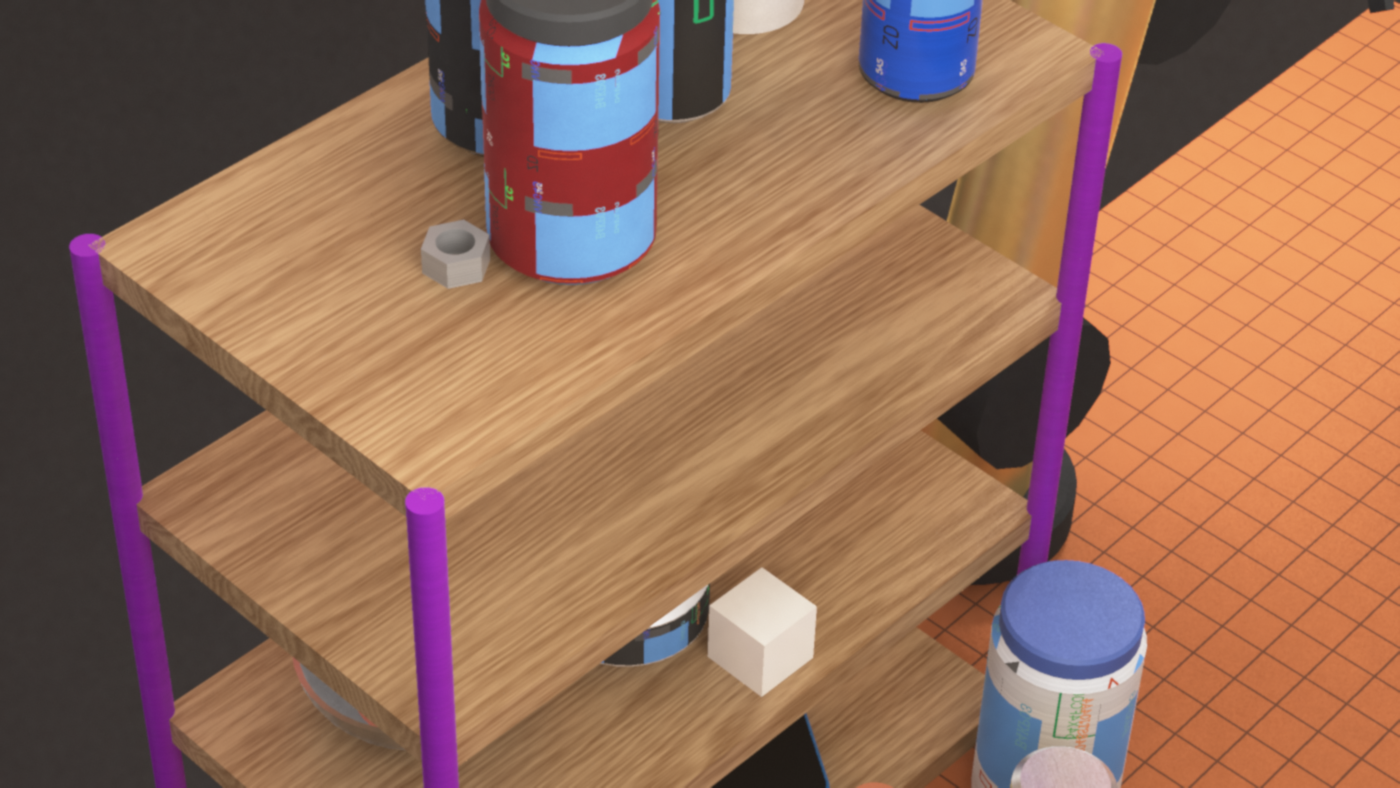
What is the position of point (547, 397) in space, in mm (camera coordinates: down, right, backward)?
(1, -61, -1176)

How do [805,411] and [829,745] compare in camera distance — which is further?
[829,745]

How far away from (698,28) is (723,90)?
0.146 ft

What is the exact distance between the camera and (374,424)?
3.812 ft

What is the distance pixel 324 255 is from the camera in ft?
4.058

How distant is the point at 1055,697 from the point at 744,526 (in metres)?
0.261

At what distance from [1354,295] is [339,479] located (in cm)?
85.1

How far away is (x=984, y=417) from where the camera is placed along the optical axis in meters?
1.639

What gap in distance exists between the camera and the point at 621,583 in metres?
1.306

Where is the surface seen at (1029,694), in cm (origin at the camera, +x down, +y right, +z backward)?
(15.5, 17.0, -152.0)

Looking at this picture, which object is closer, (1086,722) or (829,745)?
(1086,722)

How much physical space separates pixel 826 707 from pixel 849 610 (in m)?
0.162

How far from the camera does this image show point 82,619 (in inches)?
102.11

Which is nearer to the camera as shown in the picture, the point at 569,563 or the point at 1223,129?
the point at 569,563

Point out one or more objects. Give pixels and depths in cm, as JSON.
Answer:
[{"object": "nut", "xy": [460, 244], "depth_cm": 123.6}, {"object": "jar", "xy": [1060, 669], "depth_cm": 150.4}]

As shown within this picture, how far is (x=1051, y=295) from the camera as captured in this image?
1457 millimetres

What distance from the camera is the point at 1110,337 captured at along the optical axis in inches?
75.18

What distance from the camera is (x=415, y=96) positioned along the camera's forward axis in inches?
51.93
